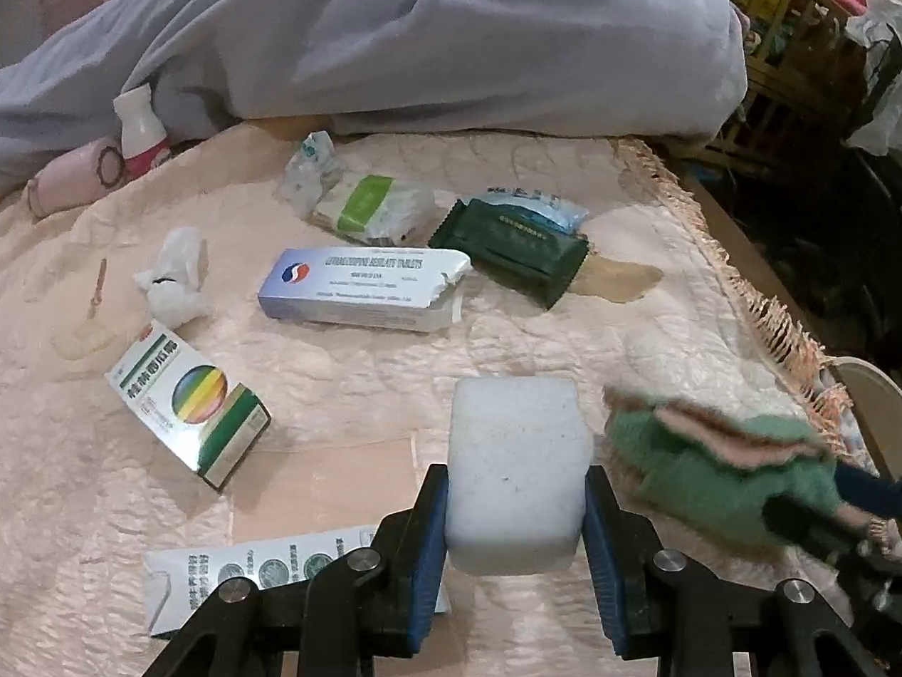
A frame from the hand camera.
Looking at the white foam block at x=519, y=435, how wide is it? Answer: Maybe 3.6 centimetres.
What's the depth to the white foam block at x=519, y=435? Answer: Roughly 12.2 centimetres from the viewpoint.
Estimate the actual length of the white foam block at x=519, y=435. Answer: I make the white foam block at x=519, y=435 about 5.9 centimetres.
